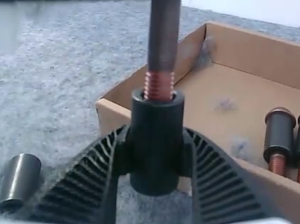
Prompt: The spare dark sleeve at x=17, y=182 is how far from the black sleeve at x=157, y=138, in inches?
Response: ~4.5 in.

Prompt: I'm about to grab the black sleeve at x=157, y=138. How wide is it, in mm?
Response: ~21 mm.

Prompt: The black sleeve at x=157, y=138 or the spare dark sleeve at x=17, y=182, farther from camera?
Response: The spare dark sleeve.

